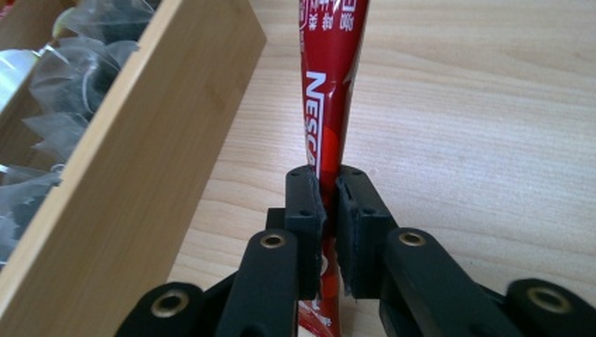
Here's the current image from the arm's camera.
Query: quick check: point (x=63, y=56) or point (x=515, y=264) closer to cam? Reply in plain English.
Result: Of point (x=515, y=264) and point (x=63, y=56), the one nearer the lens is point (x=515, y=264).
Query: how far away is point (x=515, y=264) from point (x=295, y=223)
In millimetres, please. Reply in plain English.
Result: In the real scene, point (x=295, y=223) and point (x=515, y=264) are separated by 113 millimeters, point to point.
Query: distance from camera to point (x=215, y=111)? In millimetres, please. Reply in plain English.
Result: Point (x=215, y=111) appears at a camera distance of 189 millimeters.
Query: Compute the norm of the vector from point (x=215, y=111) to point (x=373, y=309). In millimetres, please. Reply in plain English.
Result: A straight line from point (x=215, y=111) to point (x=373, y=309) would be 140 millimeters long.
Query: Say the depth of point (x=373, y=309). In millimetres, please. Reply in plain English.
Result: Relative to the camera, point (x=373, y=309) sits at a depth of 139 millimeters.
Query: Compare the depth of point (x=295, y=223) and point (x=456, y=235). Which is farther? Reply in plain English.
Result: Depth comparison of point (x=295, y=223) and point (x=456, y=235): the farther is point (x=456, y=235).
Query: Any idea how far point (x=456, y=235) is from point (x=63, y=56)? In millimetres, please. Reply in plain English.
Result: The distance separating point (x=456, y=235) and point (x=63, y=56) is roughly 218 millimeters.
